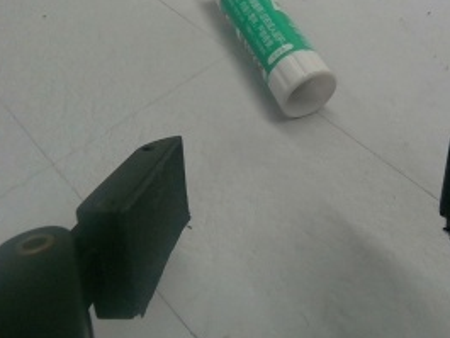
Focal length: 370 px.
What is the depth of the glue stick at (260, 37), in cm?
15.7
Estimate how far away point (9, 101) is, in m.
0.16
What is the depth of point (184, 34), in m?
0.19
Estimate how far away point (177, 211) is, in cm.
9.0
